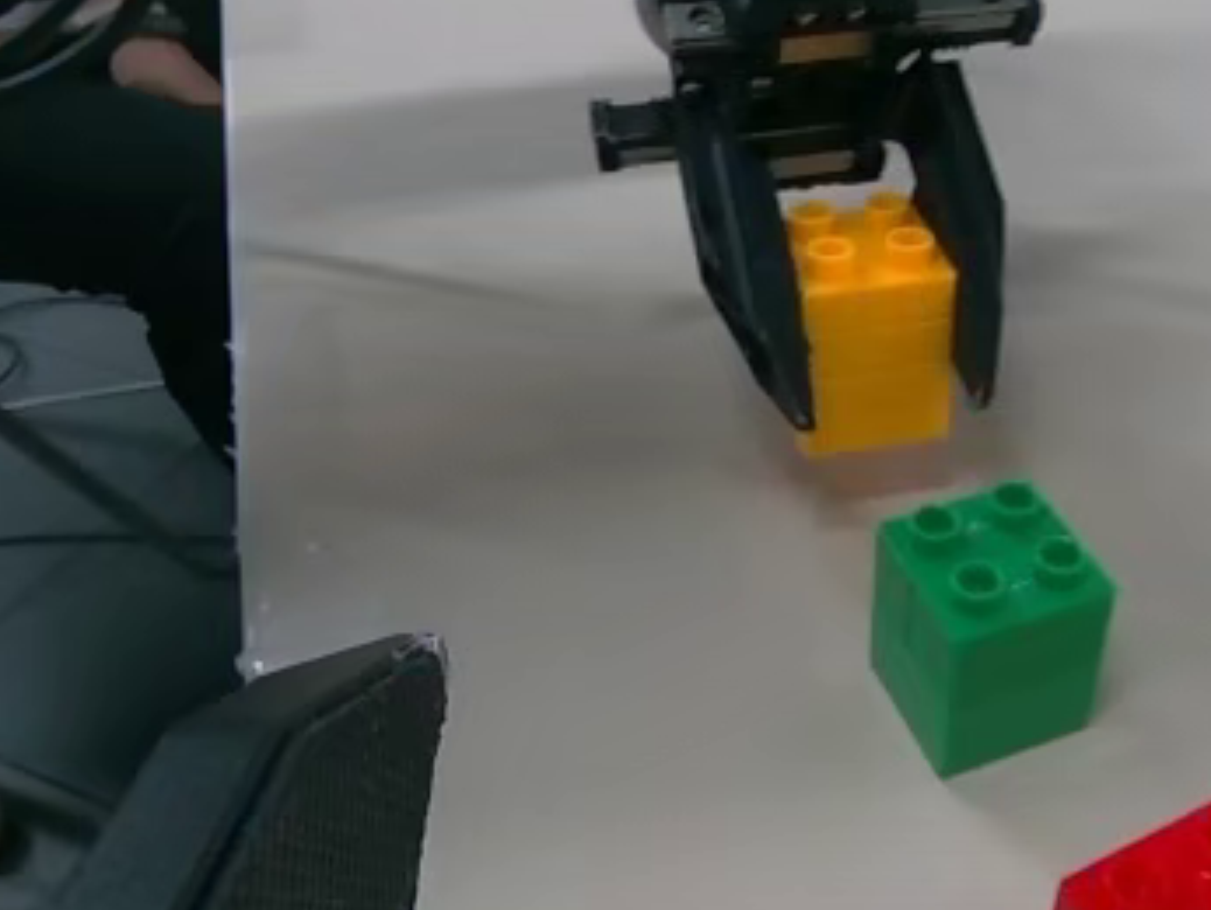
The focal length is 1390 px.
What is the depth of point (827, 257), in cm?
26.8
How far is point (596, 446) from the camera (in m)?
0.300
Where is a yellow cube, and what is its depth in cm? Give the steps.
Position in the image: (873, 271)
Endpoints: (868, 201), (881, 446)
Apparent size = sqrt((881 - 868)**2 + (446 - 201)**2) = 245 px
Physical size ~ 5.0 cm
Distance from the camera = focal length * physical size / apparent size = 1390 * 5.0 / 245 = 28.4 cm
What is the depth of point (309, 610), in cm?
26.7
